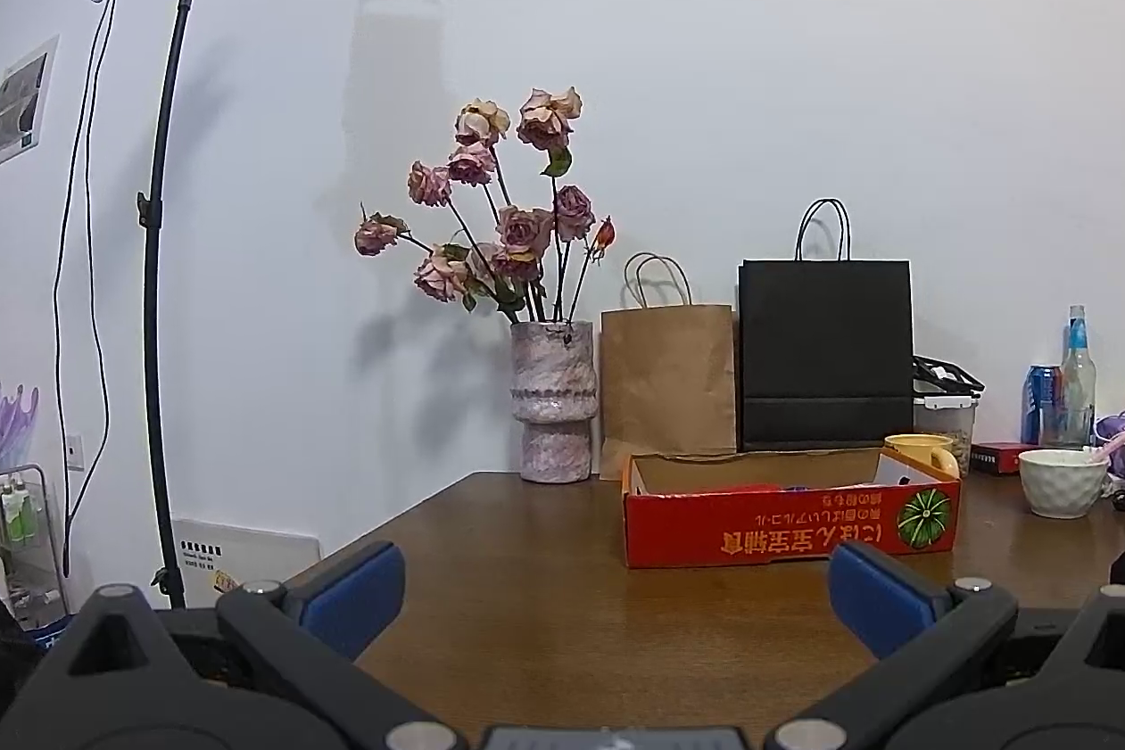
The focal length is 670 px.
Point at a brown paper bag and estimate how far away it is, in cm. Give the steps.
Position in the image: (668, 360)
Endpoints: (599, 365), (733, 364)
Size in pixels = sqrt((733 - 599)^2 + (365 - 364)^2) = 134 px
Real size: about 20.5 cm
Depth = focal length * real size / size in pixels = 670 * 20.5 / 134 = 102.5 cm
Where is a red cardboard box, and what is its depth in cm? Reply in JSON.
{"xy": [757, 505], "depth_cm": 57.8}
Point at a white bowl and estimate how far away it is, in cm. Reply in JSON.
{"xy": [1060, 481], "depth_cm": 62.6}
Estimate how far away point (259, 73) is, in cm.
112.3
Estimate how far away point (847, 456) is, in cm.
79.5
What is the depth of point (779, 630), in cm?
44.3
